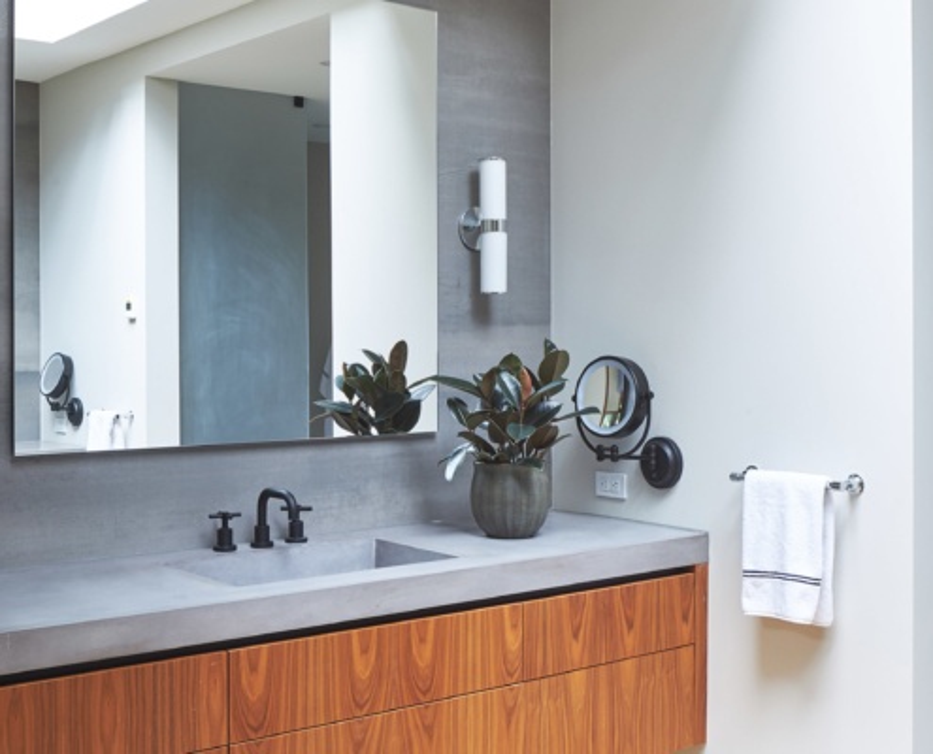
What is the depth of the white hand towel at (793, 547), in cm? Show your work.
Endpoints: (789, 472), (785, 621)
Physical size ≈ 32.8 cm
Size in pixels = √((789 - 785)² + (621 - 472)²) = 149 px
Focal length ≈ 1180 px
Distance from the camera = focal length × physical size / size in pixels = 1180 × 32.8 / 149 = 259.8 cm
